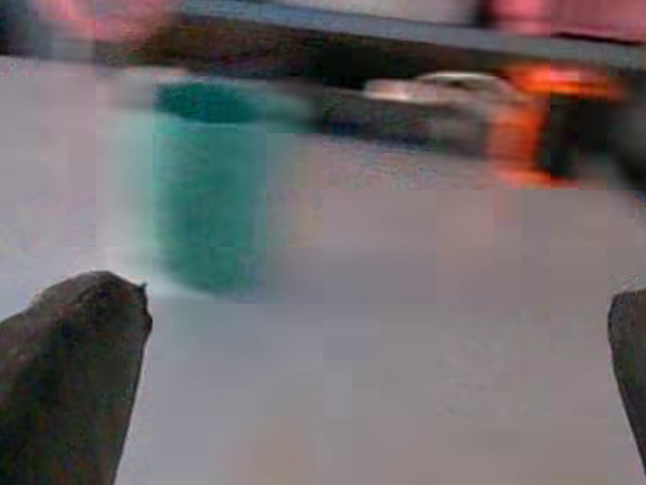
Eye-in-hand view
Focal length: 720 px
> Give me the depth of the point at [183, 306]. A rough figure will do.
The z-distance from the camera to the point at [183, 306] is 34 cm.
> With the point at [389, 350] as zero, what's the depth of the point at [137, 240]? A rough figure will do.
The depth gap between the point at [389, 350] and the farther point at [137, 240] is 7 cm.
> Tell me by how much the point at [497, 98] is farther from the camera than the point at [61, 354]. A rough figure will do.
Relative to the point at [61, 354], the point at [497, 98] is further back by 67 cm.
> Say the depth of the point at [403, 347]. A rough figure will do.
The image puts the point at [403, 347] at a depth of 34 cm.
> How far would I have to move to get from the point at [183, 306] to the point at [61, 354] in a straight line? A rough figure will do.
distance from the point at [183, 306] to the point at [61, 354] is roughly 28 cm
